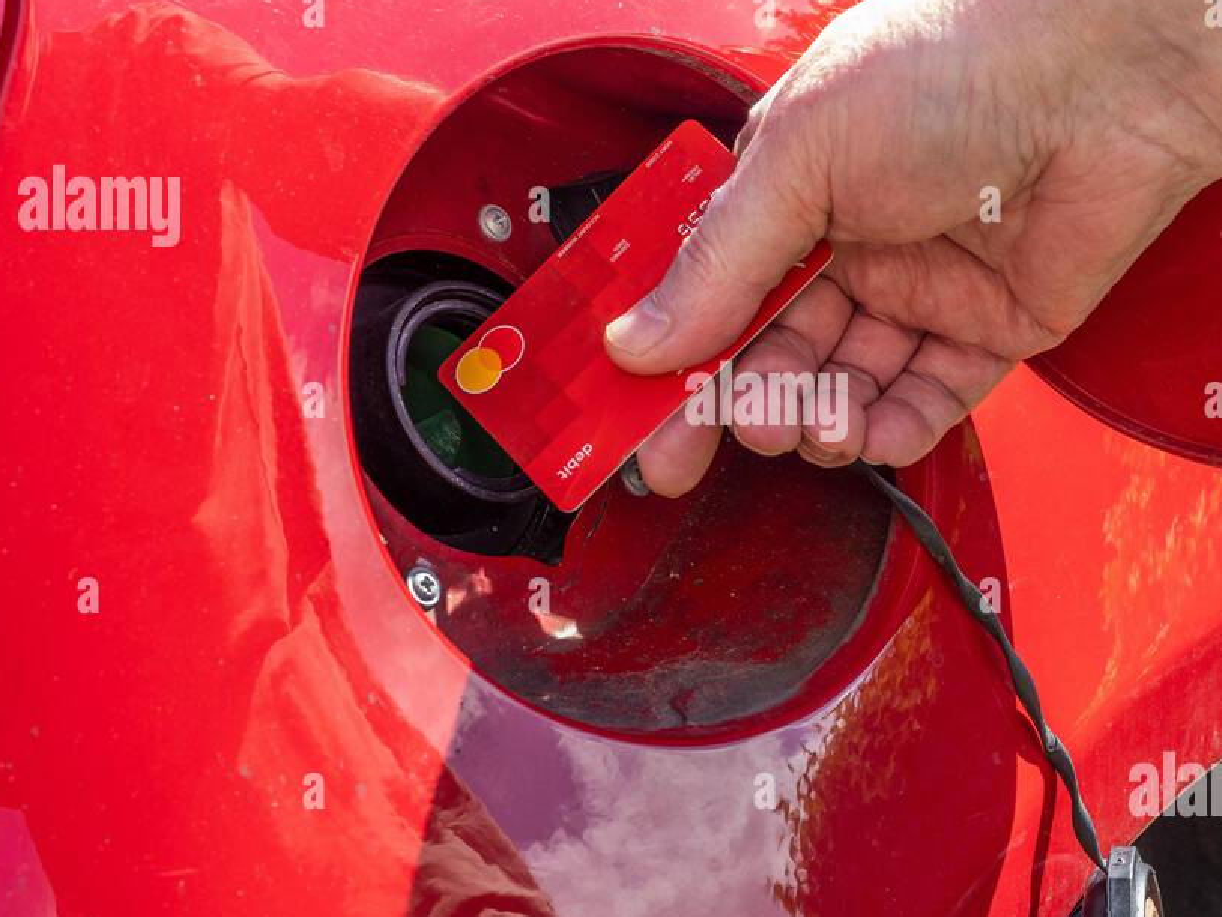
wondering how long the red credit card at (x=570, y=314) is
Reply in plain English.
The estimated length of the red credit card at (x=570, y=314) is 91 mm.

